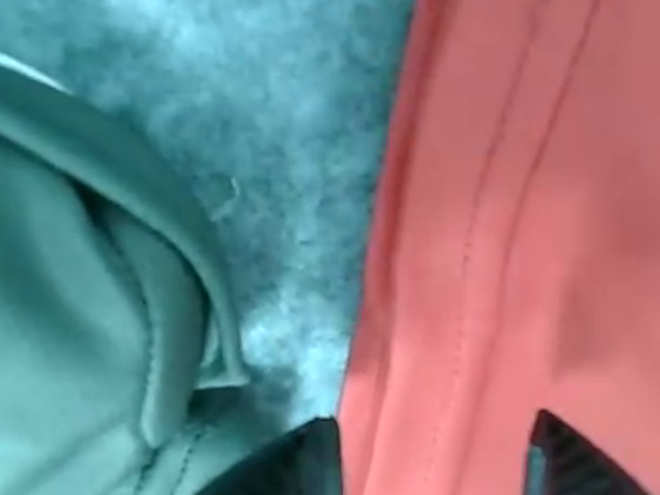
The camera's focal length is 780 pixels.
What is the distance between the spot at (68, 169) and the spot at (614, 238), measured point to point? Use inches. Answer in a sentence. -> The actual distance between the spot at (68, 169) and the spot at (614, 238) is close to 3.2 in.
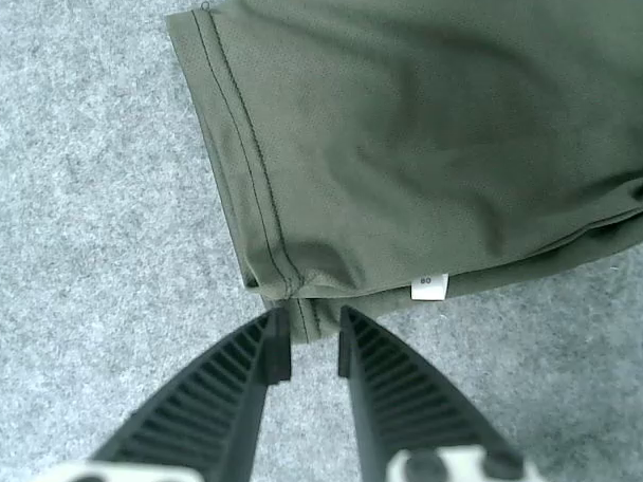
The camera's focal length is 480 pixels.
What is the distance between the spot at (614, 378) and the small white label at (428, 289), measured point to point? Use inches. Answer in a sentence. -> The actual distance between the spot at (614, 378) and the small white label at (428, 289) is close to 3.7 in.
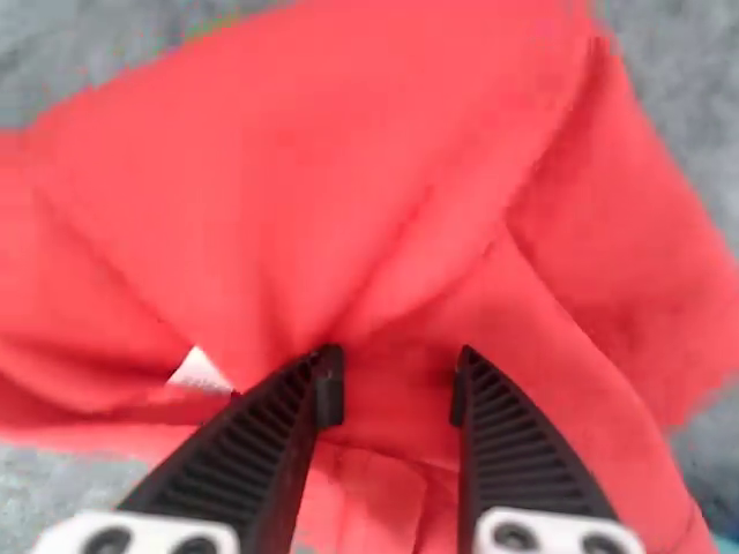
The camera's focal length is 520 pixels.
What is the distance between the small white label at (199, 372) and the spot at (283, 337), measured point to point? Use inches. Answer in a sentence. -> The actual distance between the small white label at (199, 372) and the spot at (283, 337) is close to 0.9 in.
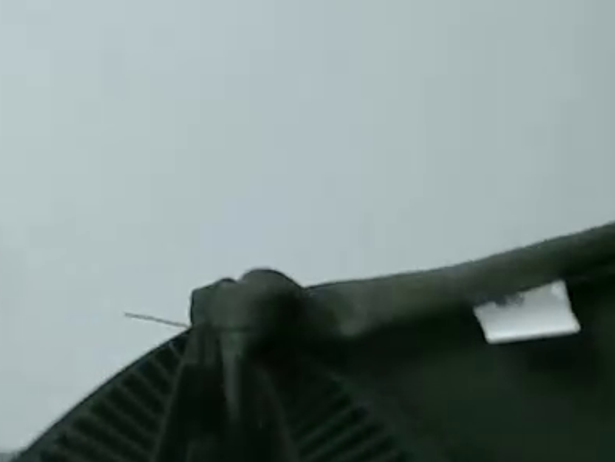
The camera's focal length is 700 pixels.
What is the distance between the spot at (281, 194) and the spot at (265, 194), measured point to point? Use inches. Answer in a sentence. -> The actual distance between the spot at (281, 194) and the spot at (265, 194) is close to 0.5 in.
